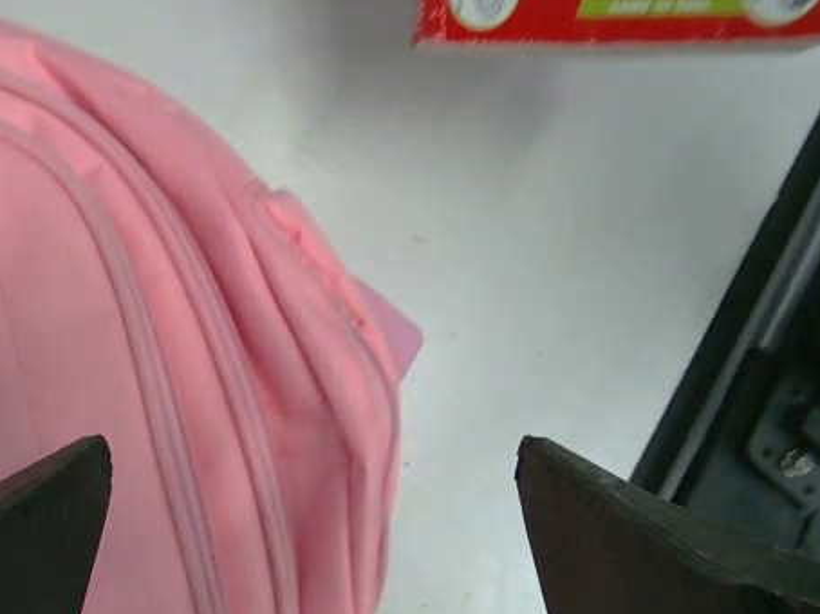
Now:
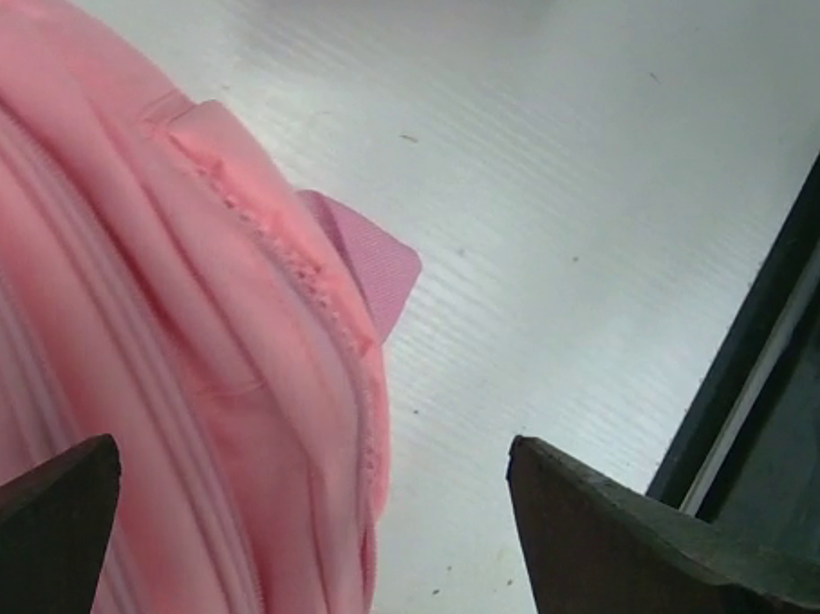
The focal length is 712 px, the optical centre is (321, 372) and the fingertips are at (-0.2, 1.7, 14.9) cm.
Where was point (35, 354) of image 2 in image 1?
[164, 363]
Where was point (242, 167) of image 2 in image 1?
[312, 238]
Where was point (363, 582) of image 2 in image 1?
[378, 575]
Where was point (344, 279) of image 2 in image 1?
[378, 334]
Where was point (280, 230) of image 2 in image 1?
[337, 289]
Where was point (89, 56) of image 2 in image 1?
[209, 141]
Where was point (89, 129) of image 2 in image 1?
[210, 192]
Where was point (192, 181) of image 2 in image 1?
[281, 240]
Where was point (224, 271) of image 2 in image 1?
[301, 310]
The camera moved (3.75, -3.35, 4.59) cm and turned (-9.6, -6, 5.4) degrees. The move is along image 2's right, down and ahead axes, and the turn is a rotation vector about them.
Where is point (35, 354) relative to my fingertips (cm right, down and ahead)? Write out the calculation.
Same point in image 1: (164, 363)
Lens distortion: small
With the camera's turn undone = (164, 363) rotated by (9.6, 6, -5.4) degrees = (233, 255)
Disparity in x = 233 - 35 = 198 px
Pixels from centre = 233 - 321 = -88 px
Depth = (focal length · move right - pixels from centre · move ahead) / disparity = (712 · 3.75 - (-88) · 4.59) / 198 = (2670 - (-403.92)) / 198 = 3073.92 / 198 = 15.5 cm
Right of the camera = (x - centre x) · depth / focal length = (35 - 321) · 15.5 / 712 = -6.2 cm
Down from the camera = (y - centre y) · depth / focal length = (354 - 372) · 15.5 / 712 = -0.4 cm
Offset = (right, down, depth) - fingertips = (-6.2, -0.4, 15.5) - (-0.2, 1.7, 14.9) = (-6.0, -2.1, 0.6) cm
Would the fingertips close on that exact spot? no
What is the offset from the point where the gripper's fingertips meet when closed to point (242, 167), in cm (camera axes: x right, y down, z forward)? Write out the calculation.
Same point in image 1: (312, 238)
Lens distortion: small
With the camera's turn undone = (312, 238) rotated by (9.6, 6, -5.4) degrees = (369, 107)
Disparity in x = 369 - 242 = 127 px
Pixels from centre = 369 - 321 = 48 px
Depth = (focal length · move right - pixels from centre · move ahead) / disparity = (712 · 3.75 - 48 · 4.59) / 127 = (2670 - 220.32) / 127 = 2449.68 / 127 = 19.3 cm
Right of the camera = (x - centre x) · depth / focal length = (242 - 321) · 19.3 / 712 = -2.1 cm
Down from the camera = (y - centre y) · depth / focal length = (167 - 372) · 19.3 / 712 = -5.6 cm
Offset = (right, down, depth) - fingertips = (-2.1, -5.6, 19.3) - (-0.2, 1.7, 14.9) = (-1.9, -7.3, 4.4) cm
Would the fingertips close on that exact spot? no
